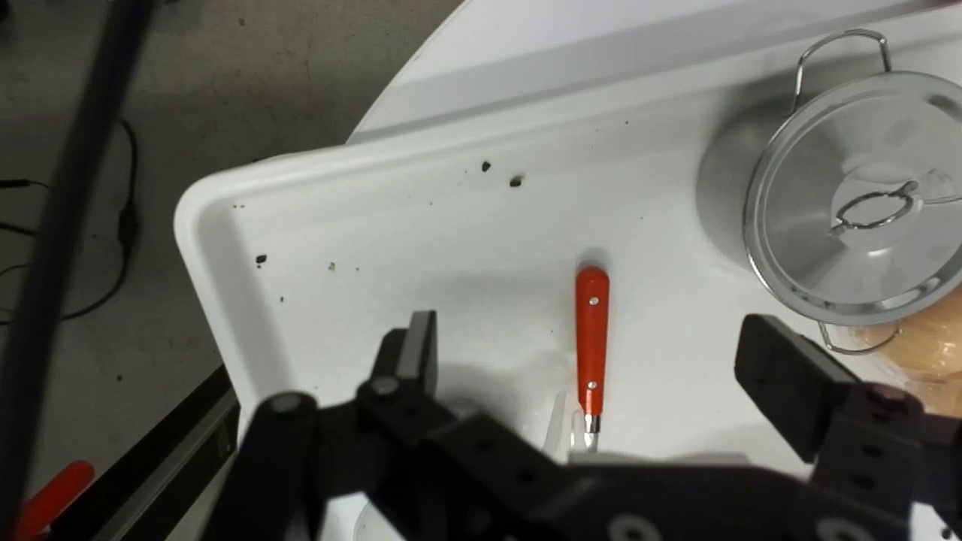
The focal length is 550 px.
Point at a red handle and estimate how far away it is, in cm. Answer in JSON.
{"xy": [592, 276], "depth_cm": 29.5}
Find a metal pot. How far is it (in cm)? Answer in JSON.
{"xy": [830, 181], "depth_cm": 22.0}
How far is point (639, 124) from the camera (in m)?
0.283
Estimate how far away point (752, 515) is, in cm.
8.6
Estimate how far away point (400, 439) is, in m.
0.101
